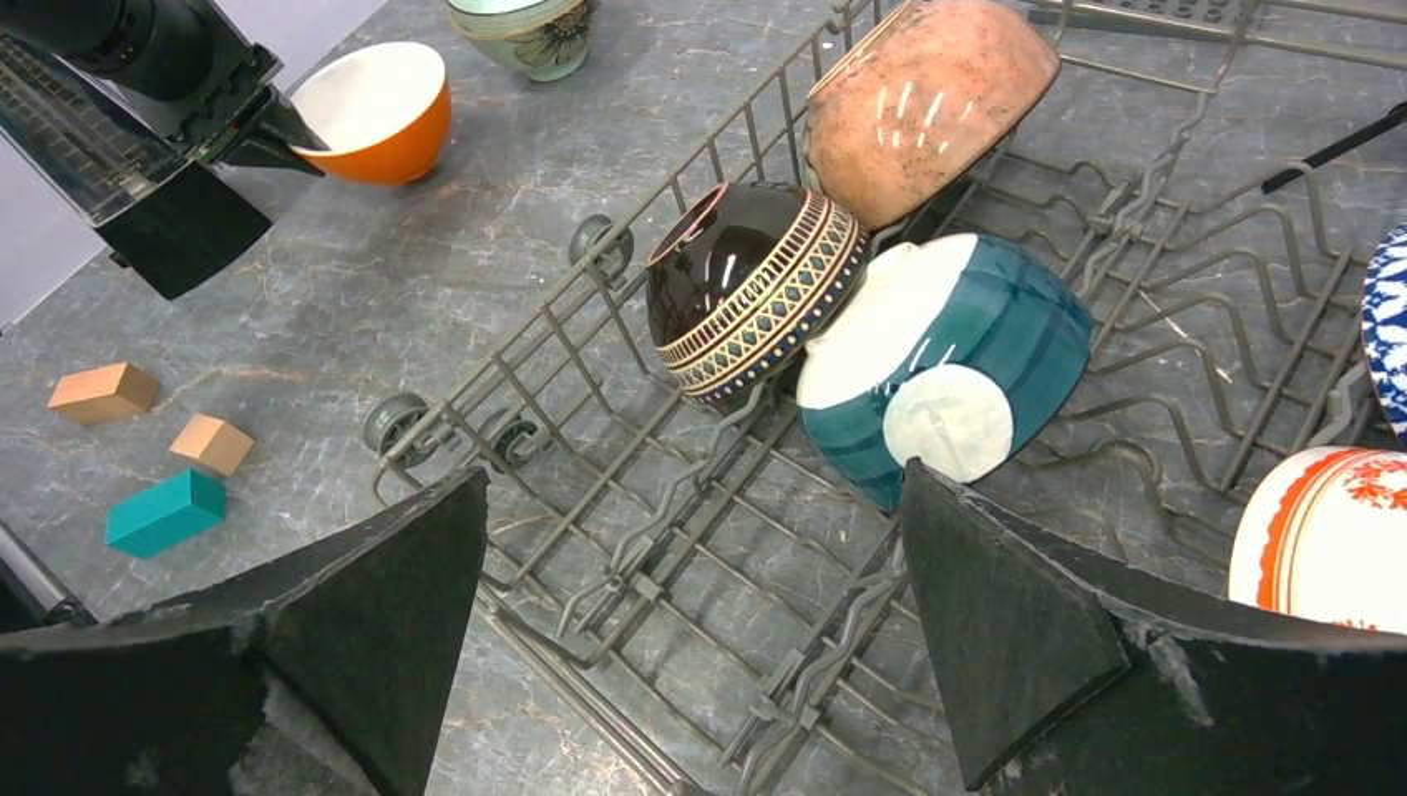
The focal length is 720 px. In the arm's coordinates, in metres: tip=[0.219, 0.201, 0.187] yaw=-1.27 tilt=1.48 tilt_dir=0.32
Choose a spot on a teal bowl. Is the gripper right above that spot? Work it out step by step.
Teal bowl: at (944, 364)
Spot straight below the gripper: (787, 667)
Gap right in the image ≈ 0.067 m
Gap up in the image ≈ 0.068 m
Image right, in the arm's axes = (cos(yaw), sin(yaw)) = (cos(-1.27), sin(-1.27)) = (0.296, -0.955)
Image up, in the arm's axes = (-sin(yaw), cos(yaw)) = (0.955, 0.296)
Move = gap right * image right + gap up * image up = 0.067 * (0.296, -0.955) + 0.068 * (0.955, 0.296) = (0.085, -0.044) m
Target = tip + move = (0.219, 0.201) + (0.085, -0.044) = (0.304, 0.157) m
Distance to move = sqrt(0.085^2 + (-0.044)^2) = 0.096 m
Lined up (within 0.02 m)? 0.096 >= 0.02, so no
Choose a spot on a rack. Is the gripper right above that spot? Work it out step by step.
Rack: at (696, 597)
Spot straight below the gripper: (787, 667)
Gap right in the image ≈ -0.039 m
Gap up in the image ≈ 0.035 m
Image right, in the arm's axes = (cos(yaw), sin(yaw)) = (cos(-1.27), sin(-1.27)) = (0.296, -0.955)
Image up, in the arm's axes = (-sin(yaw), cos(yaw)) = (0.955, 0.296)
Move = gap right * image right + gap up * image up = -0.039 * (0.296, -0.955) + 0.035 * (0.955, 0.296) = (0.022, 0.048) m
Target = tip + move = (0.219, 0.201) + (0.022, 0.048) = (0.241, 0.249) m
Distance to move = sqrt(0.022^2 + 0.048^2) = 0.053 m
Lined up (within 0.02 m)? 0.053 >= 0.02, so no
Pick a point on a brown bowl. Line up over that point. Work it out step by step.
Brown bowl: at (949, 70)
Spot straight below the gripper: (787, 667)
Gap right in the image ≈ 0.094 m
Gap up in the image ≈ 0.208 m
Image right, in the arm's axes = (cos(yaw), sin(yaw)) = (cos(-1.27), sin(-1.27)) = (0.296, -0.955)
Image up, in the arm's axes = (-sin(yaw), cos(yaw)) = (0.955, 0.296)
Move = gap right * image right + gap up * image up = 0.094 * (0.296, -0.955) + 0.208 * (0.955, 0.296) = (0.226, -0.028) m
Target = tip + move = (0.219, 0.201) + (0.226, -0.028) = (0.445, 0.173) m
Distance to move = sqrt(0.226^2 + (-0.028)^2) = 0.228 m
Already lined up (within 0.02 m)? 0.228 >= 0.02, so no
